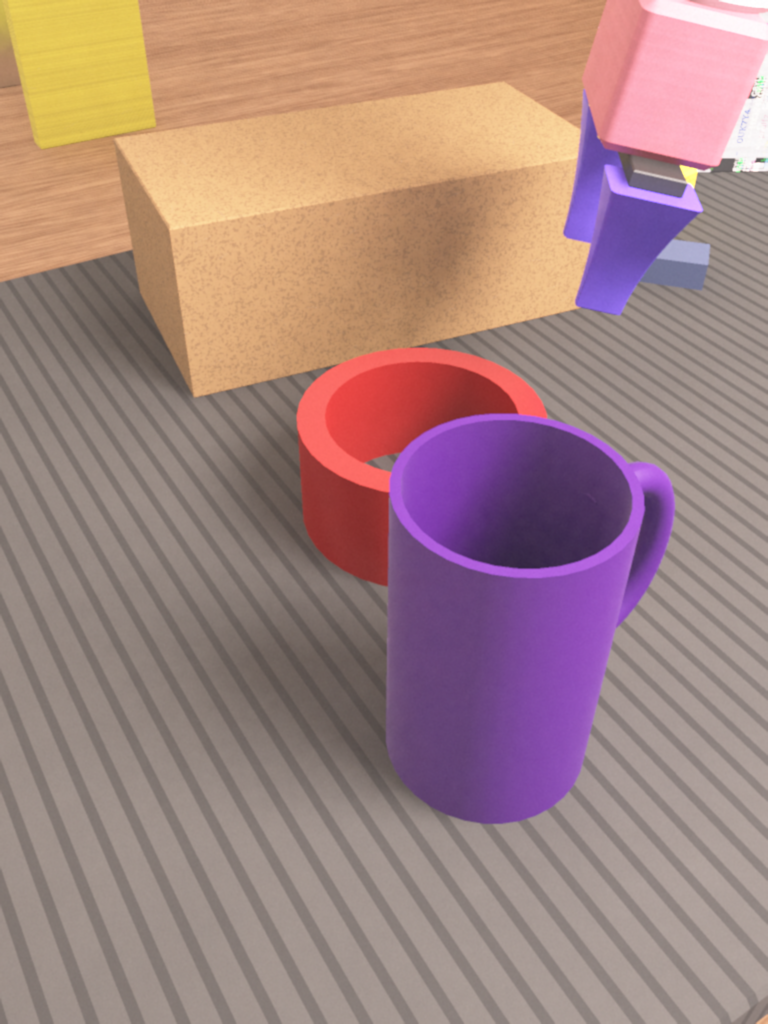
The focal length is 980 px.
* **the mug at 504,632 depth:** 24.4 cm
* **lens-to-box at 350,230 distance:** 45.1 cm
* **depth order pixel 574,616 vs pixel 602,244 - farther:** pixel 602,244
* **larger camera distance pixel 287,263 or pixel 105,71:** pixel 105,71
